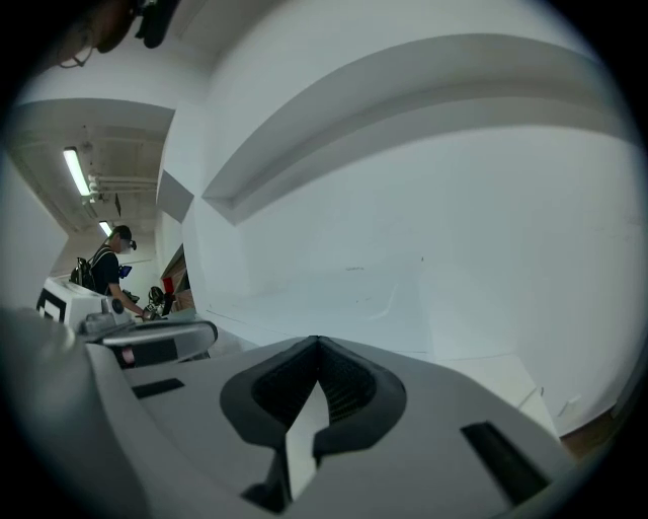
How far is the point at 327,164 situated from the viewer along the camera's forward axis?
41.7 cm

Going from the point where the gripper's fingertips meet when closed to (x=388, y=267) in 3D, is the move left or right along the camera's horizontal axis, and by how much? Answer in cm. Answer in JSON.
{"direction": "right", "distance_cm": 17.2}

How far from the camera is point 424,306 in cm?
33.3

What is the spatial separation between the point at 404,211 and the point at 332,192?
0.207 m

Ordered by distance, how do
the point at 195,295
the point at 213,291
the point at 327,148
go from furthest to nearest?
the point at 195,295
the point at 213,291
the point at 327,148

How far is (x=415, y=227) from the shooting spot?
32.7 centimetres

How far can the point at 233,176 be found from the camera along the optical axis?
526 mm

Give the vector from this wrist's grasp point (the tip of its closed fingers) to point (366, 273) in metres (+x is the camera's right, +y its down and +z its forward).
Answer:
(0.122, -0.016, 0.298)

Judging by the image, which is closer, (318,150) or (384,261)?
(384,261)

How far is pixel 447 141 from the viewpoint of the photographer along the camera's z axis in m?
0.249

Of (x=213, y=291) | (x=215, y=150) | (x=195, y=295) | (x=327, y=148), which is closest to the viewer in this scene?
(x=327, y=148)

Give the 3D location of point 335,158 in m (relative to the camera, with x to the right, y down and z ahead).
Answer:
(0.036, -0.296, 0.402)

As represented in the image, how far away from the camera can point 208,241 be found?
1.971 ft

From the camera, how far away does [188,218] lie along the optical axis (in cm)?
63.8

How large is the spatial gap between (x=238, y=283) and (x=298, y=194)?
0.519 meters

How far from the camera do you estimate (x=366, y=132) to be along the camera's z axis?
1.126ft

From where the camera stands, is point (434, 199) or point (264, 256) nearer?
point (434, 199)

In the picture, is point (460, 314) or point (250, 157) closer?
point (460, 314)

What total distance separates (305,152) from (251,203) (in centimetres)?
32.7

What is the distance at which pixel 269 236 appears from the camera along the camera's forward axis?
1.903 feet

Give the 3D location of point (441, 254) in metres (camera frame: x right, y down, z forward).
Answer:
(0.275, -0.010, 0.303)

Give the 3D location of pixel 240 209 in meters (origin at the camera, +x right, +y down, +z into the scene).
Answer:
(-0.403, -0.243, 0.671)

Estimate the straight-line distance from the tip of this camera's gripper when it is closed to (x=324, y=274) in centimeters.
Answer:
36.5

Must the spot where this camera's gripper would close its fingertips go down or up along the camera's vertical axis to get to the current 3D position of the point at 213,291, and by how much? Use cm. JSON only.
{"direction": "down", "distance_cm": 9.0}

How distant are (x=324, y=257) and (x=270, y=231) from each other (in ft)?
0.847

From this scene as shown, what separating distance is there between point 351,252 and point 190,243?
0.801m

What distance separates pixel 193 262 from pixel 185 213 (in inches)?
11.73
